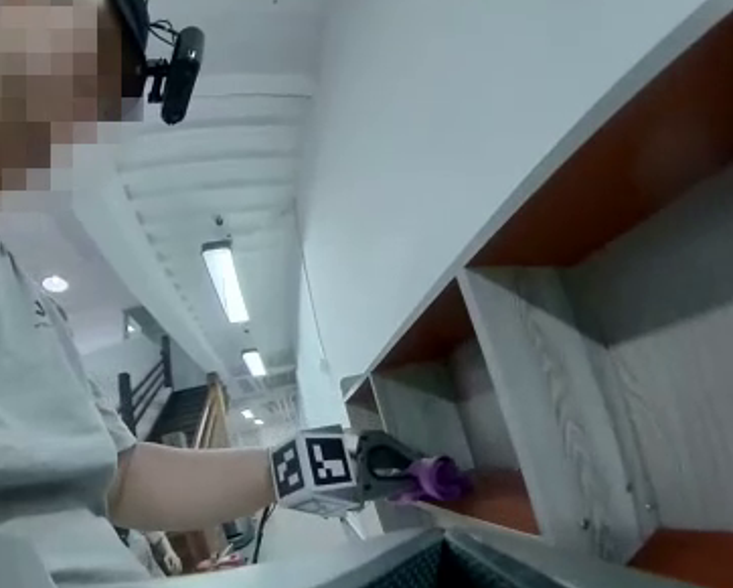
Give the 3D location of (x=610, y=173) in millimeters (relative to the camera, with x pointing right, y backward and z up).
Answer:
(125, -133, 74)

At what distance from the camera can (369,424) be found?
0.696m

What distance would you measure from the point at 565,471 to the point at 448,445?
30.8 cm

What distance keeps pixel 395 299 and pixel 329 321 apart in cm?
83.6

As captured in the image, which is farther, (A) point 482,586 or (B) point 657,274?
(B) point 657,274

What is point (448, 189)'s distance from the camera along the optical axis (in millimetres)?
466

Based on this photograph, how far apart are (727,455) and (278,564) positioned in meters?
0.286

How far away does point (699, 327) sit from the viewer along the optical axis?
0.136 metres

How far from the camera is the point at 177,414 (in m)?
3.812

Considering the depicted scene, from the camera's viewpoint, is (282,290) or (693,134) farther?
(282,290)

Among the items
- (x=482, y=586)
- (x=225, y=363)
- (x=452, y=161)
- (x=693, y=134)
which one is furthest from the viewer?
(x=225, y=363)

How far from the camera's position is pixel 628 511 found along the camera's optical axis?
0.458ft

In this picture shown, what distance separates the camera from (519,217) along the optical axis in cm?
16.6

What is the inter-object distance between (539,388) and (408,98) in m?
0.594

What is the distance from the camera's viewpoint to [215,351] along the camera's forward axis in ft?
12.592

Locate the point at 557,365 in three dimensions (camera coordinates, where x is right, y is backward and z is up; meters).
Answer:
(0.139, -0.189, -0.049)

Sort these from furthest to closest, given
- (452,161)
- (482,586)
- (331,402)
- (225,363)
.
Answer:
(225,363) > (331,402) > (452,161) > (482,586)

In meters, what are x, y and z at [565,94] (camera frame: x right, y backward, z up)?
(0.177, -0.246, 0.209)

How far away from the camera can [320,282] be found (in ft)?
5.105

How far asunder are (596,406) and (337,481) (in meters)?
0.256

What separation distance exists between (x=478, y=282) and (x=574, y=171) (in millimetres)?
97

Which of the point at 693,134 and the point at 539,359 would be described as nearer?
the point at 693,134

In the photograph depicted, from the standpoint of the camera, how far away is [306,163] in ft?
5.363
